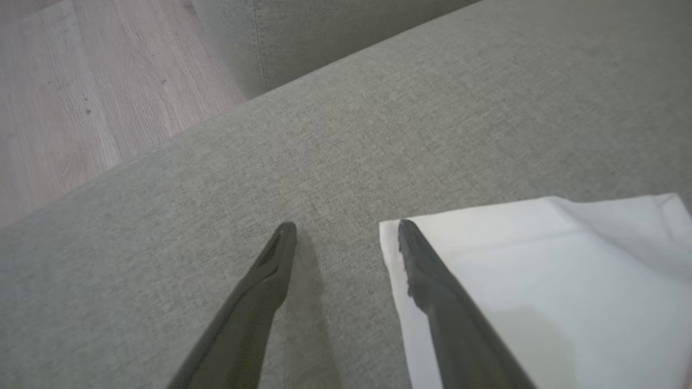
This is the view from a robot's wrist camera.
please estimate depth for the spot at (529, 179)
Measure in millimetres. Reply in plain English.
Measured from the camera, the spot at (529, 179) is 107 millimetres away.
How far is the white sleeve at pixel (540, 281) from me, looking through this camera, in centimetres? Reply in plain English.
The camera sees the white sleeve at pixel (540, 281) at a depth of 9.5 centimetres.
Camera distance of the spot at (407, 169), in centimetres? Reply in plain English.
In this image, the depth of the spot at (407, 169) is roughly 11.0 centimetres.
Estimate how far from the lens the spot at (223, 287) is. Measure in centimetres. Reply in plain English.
From where the picture was taken, the spot at (223, 287) is about 9.8 centimetres away.
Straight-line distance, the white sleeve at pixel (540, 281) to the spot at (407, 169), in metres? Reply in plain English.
The distance from the white sleeve at pixel (540, 281) to the spot at (407, 169) is 0.065 metres.
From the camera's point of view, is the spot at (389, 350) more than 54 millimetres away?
Yes.
